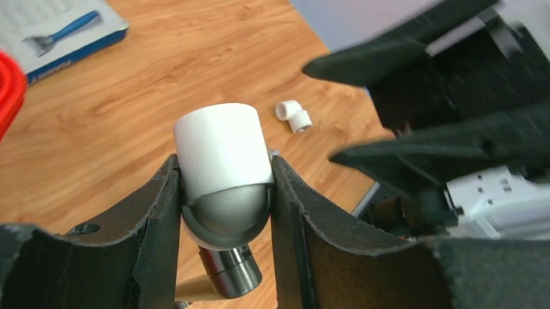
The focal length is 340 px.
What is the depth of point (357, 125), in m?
0.719
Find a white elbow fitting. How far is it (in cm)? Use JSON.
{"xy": [222, 150], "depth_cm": 11.7}
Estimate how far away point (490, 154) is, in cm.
18.3
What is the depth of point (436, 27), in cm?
21.3
